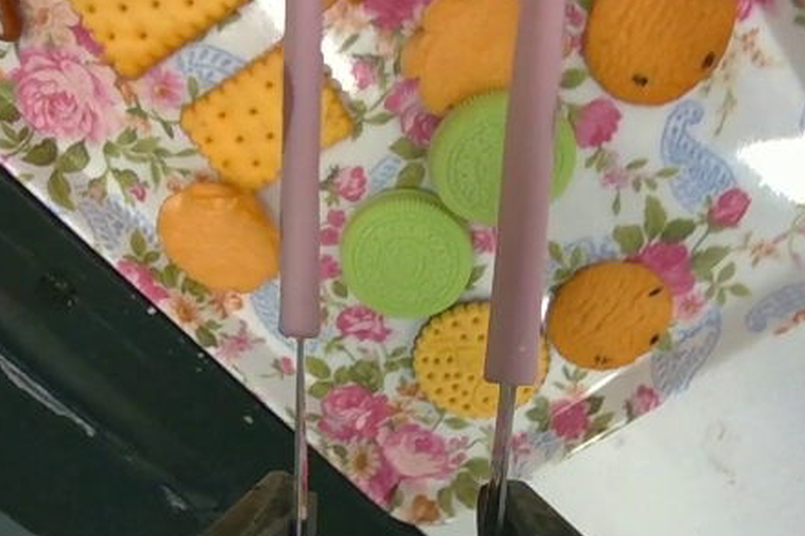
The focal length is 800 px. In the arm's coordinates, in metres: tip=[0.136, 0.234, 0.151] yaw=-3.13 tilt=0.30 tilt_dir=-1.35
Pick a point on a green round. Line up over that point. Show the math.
Green round: pixel (407, 249)
Going straight down, the gripper lands at: (424, 223)
Gap right in the picture: about -0.005 m
Gap up in the picture: about -0.009 m
Picture right, in the arm's axes = (cos(yaw), sin(yaw)) = (cos(-3.13), sin(-3.13)) = (-1.000, -0.012)
Picture up, in the arm's axes = (-sin(yaw), cos(yaw)) = (0.012, -1.000)
Move = gap right * picture right + gap up * picture up = -0.005 * (-1.000, -0.012) + (-0.009) * (0.012, -1.000) = (0.005, 0.009) m
Goal = tip + move = (0.136, 0.234) + (0.005, 0.009) = (0.141, 0.243) m
Distance to move = sqrt(0.005^2 + 0.009^2) = 0.010 m
Lined up already (within 0.02 m)? 0.010 < 0.02, so yes
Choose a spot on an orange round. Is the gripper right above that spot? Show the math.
Orange round: pixel (665, 4)
Going straight down, the gripper lands at: (424, 223)
Gap right in the picture: about 0.067 m
Gap up in the picture: about 0.065 m
Picture right, in the arm's axes = (cos(yaw), sin(yaw)) = (cos(-3.13), sin(-3.13)) = (-1.000, -0.012)
Picture up, in the arm's axes = (-sin(yaw), cos(yaw)) = (0.012, -1.000)
Move = gap right * picture right + gap up * picture up = 0.067 * (-1.000, -0.012) + 0.065 * (0.012, -1.000) = (-0.066, -0.066) m
Goal = tip + move = (0.136, 0.234) + (-0.066, -0.066) = (0.070, 0.168) m
Distance to move = sqrt((-0.066)^2 + (-0.066)^2) = 0.093 m
Lined up (within 0.02 m)? 0.093 >= 0.02, so no
